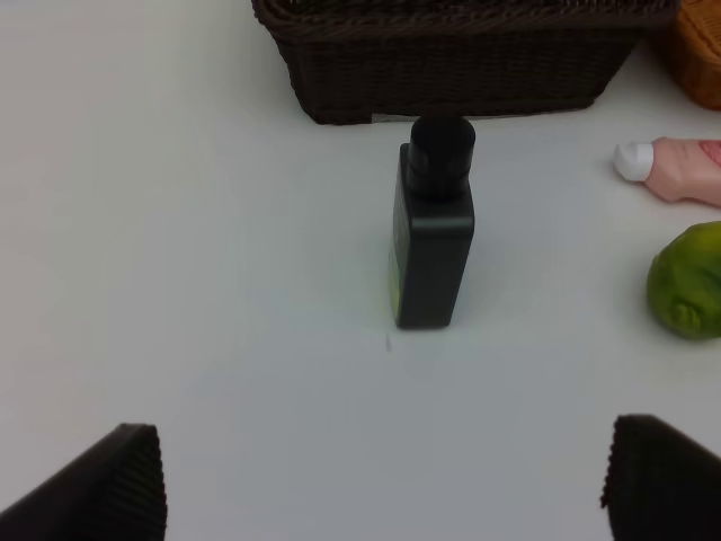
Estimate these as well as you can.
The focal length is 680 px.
The depth of the surface at (60,338) is 40.5 cm.
The surface at (393,381) has a depth from the camera of 39.8 cm.
The z-distance from the camera to the surface at (142,179) is 48.0 cm.
From the lens, the surface at (32,173) is about 47.8 cm away.
The distance between the lens and the surface at (152,220) is 45.9 cm.
Between the surface at (142,179) and the surface at (60,338), the distance is 13.0 cm.
The surface at (647,27) appears at a camera distance of 45.2 cm.
From the viewpoint of this photo, the surface at (575,220) is 47.5 cm away.
